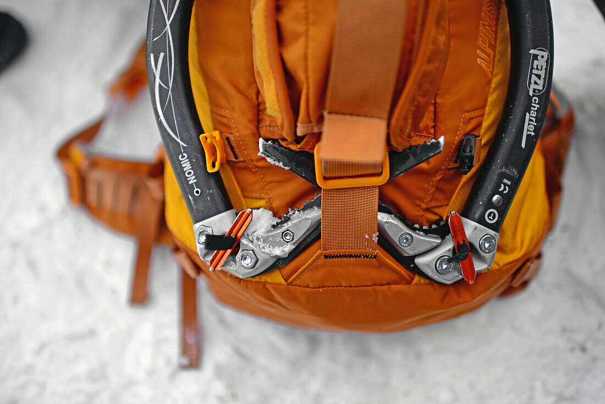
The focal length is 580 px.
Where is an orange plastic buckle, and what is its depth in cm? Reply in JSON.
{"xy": [351, 179], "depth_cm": 40.6}
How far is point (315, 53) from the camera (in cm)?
36.0
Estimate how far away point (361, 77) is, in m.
0.36
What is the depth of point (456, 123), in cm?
43.8
